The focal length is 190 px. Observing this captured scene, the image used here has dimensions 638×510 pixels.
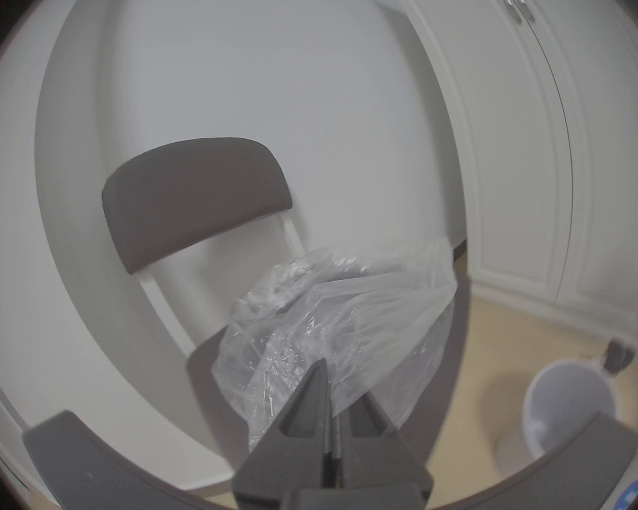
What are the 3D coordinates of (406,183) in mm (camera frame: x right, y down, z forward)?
(369, -309, 750)

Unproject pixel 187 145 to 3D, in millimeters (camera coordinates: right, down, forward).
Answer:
(-260, -217, 311)

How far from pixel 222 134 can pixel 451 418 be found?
0.986m

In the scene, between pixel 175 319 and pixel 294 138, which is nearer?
pixel 175 319

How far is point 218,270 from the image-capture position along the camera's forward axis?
49.9 centimetres

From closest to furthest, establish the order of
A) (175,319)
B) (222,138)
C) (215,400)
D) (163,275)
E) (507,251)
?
(215,400), (175,319), (222,138), (163,275), (507,251)

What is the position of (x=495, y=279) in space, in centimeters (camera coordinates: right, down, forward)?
(72.3, 9.6, 60.2)

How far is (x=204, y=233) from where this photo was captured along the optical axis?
1.089 feet

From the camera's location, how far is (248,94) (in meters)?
0.445

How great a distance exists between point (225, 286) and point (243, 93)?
55.4 centimetres

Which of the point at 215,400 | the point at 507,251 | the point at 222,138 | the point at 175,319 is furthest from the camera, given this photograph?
the point at 507,251

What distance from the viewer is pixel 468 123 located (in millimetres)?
477

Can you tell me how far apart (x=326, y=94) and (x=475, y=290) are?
1008 millimetres

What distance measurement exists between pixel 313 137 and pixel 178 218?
452 mm

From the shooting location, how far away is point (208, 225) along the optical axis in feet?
1.095

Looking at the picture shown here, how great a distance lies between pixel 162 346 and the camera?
343 mm

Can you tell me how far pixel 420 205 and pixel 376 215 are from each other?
28.1cm

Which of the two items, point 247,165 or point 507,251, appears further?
point 507,251

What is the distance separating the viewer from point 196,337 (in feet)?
1.598

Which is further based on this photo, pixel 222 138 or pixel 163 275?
pixel 163 275

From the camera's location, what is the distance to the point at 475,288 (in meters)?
0.717

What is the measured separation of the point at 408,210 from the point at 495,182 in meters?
0.370

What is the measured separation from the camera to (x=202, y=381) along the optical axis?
214mm
